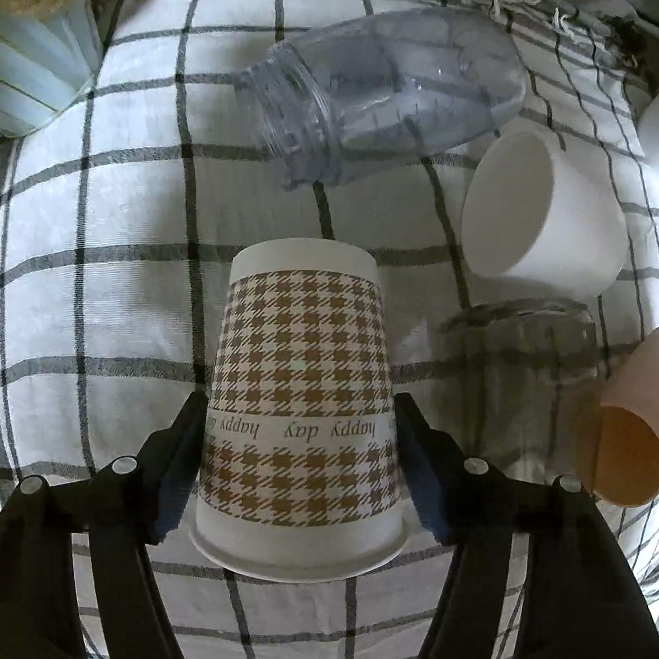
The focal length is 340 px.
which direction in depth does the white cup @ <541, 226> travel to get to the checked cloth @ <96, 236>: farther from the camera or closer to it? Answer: Farther.
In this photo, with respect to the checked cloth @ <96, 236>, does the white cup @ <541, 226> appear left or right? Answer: Right.
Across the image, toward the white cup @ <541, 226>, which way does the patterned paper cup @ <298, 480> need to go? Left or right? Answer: Right.
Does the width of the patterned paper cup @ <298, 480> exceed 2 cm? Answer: Yep.
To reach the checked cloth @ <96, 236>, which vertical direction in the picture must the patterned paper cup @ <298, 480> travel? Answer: Up.
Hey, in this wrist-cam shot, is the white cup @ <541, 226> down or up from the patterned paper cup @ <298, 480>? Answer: Up.
